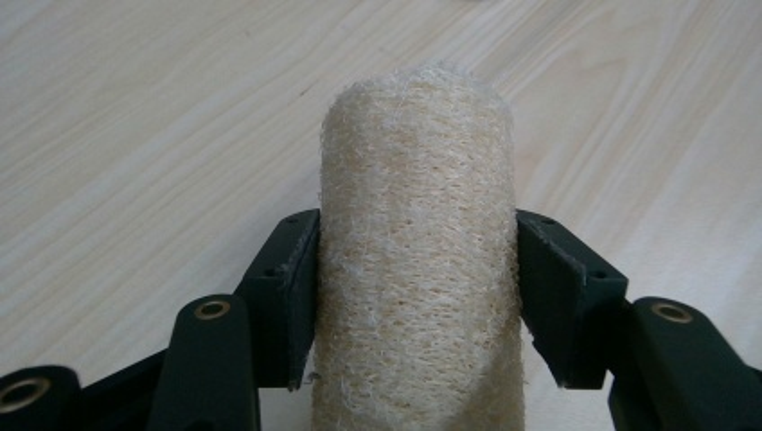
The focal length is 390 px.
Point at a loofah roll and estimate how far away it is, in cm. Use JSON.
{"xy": [419, 340], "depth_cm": 7.1}
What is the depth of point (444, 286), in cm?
7.5
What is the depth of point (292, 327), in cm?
7.0
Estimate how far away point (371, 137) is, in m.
0.084
